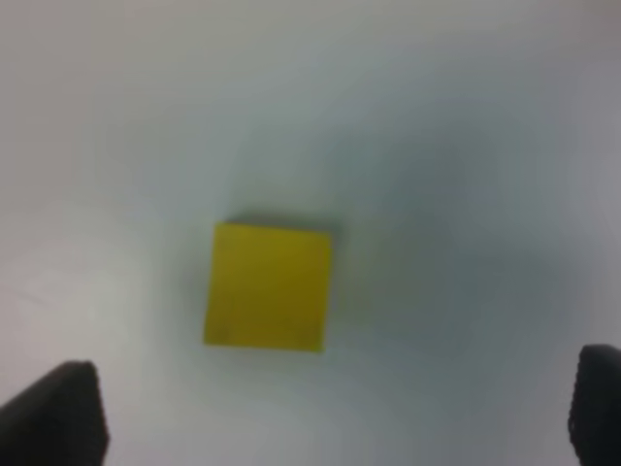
Along the approach direction, how far is the loose yellow cube near column 269, row 285 past the fingertips?
(A) 67mm
(B) 135mm
Answer:
A
how far left or right do the fingers have to go to be in line with the loose yellow cube near column 269, row 285
(Unit: mm)
Answer:
17mm to the left
